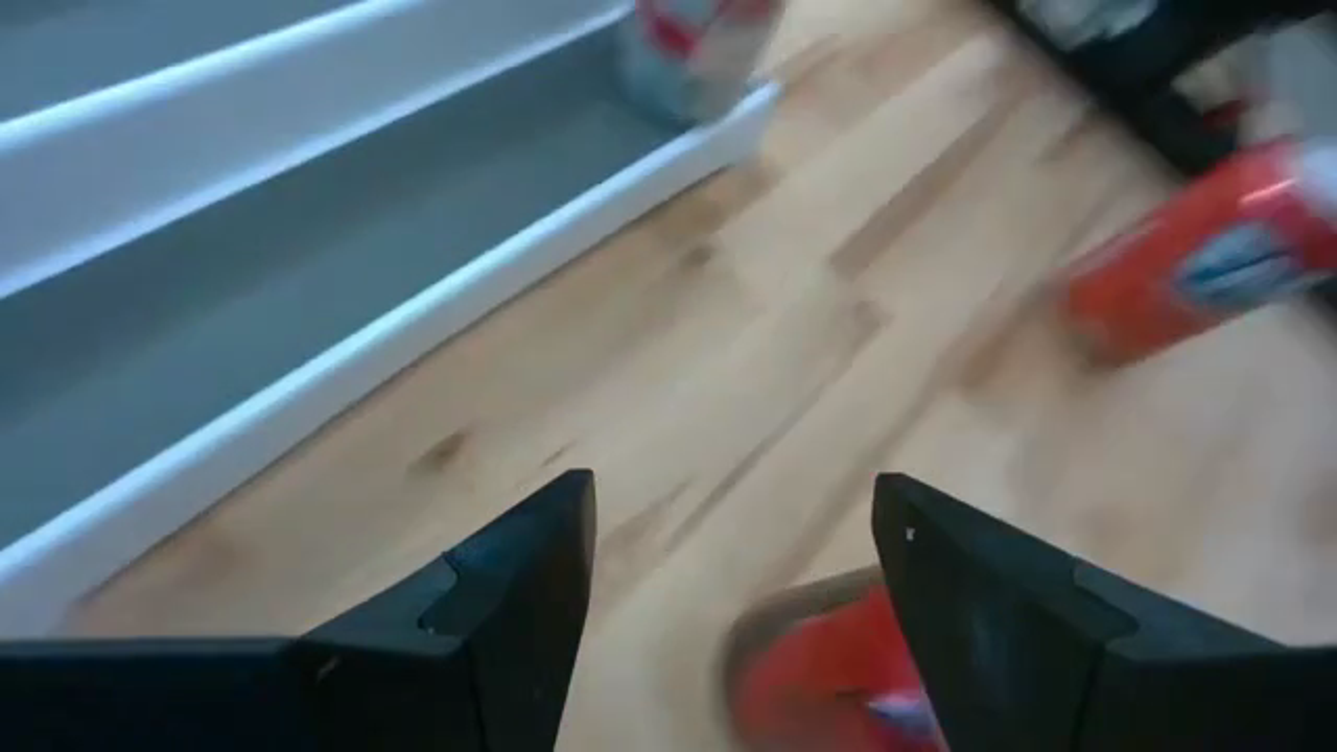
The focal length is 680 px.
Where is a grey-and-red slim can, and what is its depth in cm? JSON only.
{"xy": [694, 40], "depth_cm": 24.9}
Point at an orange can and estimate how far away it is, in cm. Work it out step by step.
Pixel: (1233, 247)
Edges: (1183, 192), (1236, 317)
Apparent size = √((1236 − 1183)² + (317 − 192)²) = 136 px
True size ≈ 6.2 cm
Distance = focal length × true size / apparent size = 680 × 6.2 / 136 = 31.0 cm
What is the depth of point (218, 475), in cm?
20.0
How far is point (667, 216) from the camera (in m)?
0.318
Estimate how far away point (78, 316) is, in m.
0.193
